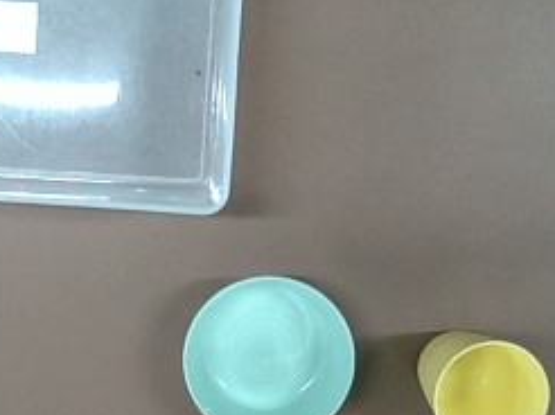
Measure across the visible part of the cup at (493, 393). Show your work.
Physical span ≈ 8.0 cm
Opposite edges: (425, 393), (549, 393)
Span in the image = 549 - 425 = 124 px
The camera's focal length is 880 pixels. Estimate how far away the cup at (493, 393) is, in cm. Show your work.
Depth = focal length · physical span / span in the image = 880 · 8.0 / 124 = 56.8 cm
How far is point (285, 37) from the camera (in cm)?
62.5
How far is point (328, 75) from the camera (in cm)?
62.8
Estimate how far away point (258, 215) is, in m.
0.641
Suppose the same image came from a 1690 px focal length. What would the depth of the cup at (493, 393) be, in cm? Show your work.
Depth = focal length · physical span / span in the image = 1690 · 8.0 / 124 = 109.0 cm
